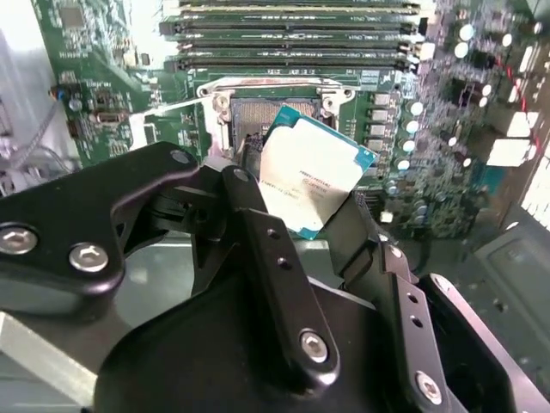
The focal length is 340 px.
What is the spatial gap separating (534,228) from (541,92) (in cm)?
8.3

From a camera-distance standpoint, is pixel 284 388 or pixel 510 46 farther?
pixel 510 46

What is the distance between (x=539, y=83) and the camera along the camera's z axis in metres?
0.20

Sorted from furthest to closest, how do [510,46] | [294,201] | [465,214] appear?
[465,214]
[510,46]
[294,201]

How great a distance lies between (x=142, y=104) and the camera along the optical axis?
22.7cm

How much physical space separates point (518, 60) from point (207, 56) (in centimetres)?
18.7

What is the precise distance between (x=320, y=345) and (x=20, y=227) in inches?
2.35

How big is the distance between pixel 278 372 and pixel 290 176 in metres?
0.10

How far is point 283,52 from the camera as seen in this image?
208 millimetres

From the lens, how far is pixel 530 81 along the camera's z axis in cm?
20.4

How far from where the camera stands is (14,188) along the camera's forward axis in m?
0.26

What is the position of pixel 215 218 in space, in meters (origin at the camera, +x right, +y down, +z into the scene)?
(-0.019, 0.005, 0.111)

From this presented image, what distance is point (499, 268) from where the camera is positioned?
210 mm

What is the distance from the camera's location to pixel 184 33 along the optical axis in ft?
0.65

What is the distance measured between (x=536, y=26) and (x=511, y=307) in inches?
6.36

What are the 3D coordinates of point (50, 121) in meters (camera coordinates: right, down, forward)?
(-0.163, -0.060, 0.246)

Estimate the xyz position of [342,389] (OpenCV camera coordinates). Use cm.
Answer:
(1.4, 3.7, 6.7)

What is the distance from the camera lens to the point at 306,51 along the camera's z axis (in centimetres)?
20.8

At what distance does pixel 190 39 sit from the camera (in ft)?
0.66

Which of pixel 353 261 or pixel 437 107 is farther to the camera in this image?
pixel 437 107

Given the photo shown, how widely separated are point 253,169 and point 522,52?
0.19 meters

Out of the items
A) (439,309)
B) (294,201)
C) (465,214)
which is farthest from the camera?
(465,214)

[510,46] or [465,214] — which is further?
[465,214]
